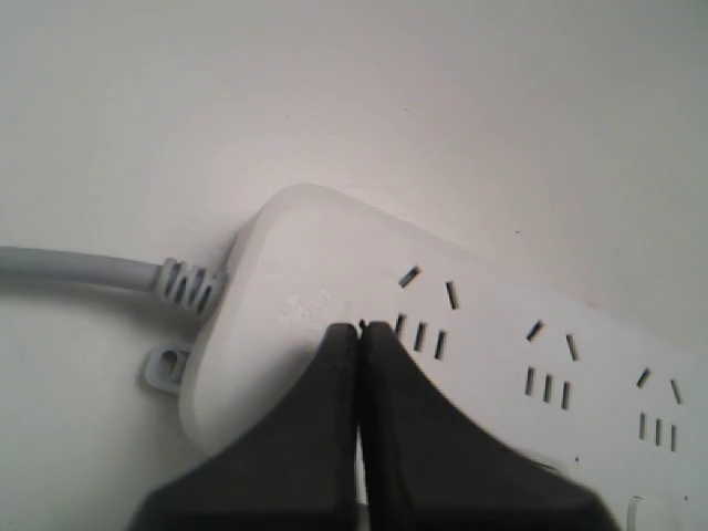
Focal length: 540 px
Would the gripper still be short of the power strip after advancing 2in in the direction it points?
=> no
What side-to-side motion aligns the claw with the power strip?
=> right 2.6in
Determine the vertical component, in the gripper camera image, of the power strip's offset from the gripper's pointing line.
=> down 1.0in
